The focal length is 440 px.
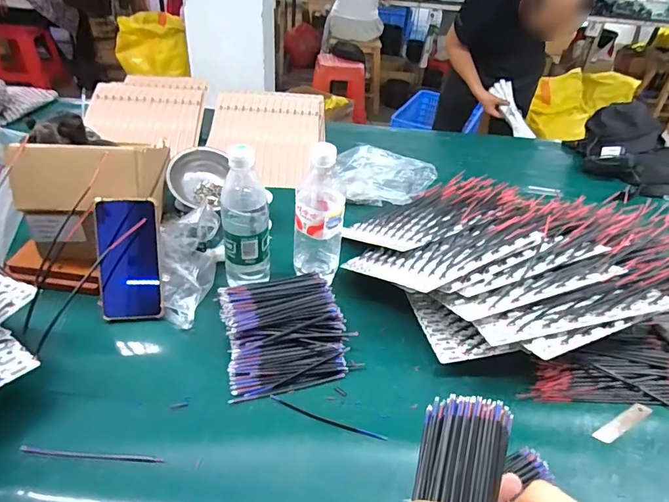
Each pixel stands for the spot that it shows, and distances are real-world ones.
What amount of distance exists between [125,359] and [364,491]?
1.122 ft

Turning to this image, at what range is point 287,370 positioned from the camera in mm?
551

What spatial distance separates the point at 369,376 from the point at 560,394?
24.0 cm

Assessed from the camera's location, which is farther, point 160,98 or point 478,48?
point 478,48

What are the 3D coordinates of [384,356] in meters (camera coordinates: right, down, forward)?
(0.067, 0.141, 0.591)

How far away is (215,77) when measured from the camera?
2047 mm

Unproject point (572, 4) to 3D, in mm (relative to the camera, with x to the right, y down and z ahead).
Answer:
(698, -722, 1295)

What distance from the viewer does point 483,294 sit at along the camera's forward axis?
0.58 m

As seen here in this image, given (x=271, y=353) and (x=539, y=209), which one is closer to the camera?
(x=271, y=353)

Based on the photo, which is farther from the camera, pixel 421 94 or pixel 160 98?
pixel 421 94

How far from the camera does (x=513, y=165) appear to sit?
126.5cm

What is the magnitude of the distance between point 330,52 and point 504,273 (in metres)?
2.47

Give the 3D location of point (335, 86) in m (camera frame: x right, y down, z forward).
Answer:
(0.007, -0.956, 2.568)

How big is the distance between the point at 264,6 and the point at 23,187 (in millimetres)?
1680

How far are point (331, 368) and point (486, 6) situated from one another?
1418 mm

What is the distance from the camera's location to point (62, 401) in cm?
50.2

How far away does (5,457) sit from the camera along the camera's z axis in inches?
17.28

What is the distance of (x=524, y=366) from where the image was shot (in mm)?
577

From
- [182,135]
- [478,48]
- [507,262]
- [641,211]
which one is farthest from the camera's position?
[478,48]

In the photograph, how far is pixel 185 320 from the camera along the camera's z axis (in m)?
0.60

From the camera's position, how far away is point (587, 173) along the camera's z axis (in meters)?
1.07

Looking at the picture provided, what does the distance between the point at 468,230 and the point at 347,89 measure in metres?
2.09

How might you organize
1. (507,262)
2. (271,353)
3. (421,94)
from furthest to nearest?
1. (421,94)
2. (507,262)
3. (271,353)
